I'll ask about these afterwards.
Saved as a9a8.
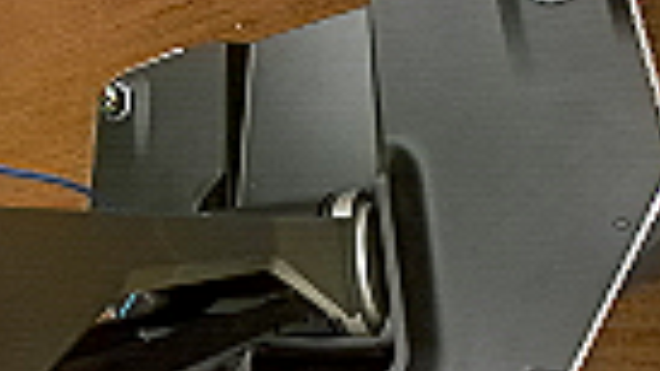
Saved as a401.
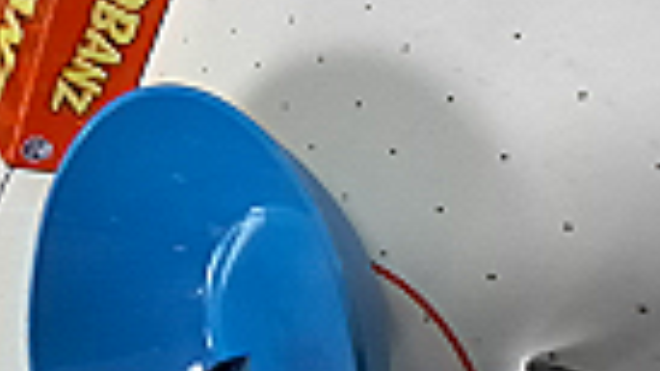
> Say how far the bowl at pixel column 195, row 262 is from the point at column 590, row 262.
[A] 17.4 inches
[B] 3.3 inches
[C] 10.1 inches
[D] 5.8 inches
D
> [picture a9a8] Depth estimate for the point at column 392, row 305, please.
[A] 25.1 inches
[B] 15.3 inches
B
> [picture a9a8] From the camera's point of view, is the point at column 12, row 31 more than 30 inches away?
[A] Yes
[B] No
A
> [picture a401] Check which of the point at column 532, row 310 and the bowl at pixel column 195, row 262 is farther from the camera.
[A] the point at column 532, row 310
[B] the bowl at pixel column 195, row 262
B
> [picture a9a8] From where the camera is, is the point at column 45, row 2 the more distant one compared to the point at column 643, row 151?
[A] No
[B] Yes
B
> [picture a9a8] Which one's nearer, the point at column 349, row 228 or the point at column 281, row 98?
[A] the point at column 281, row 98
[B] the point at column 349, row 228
B
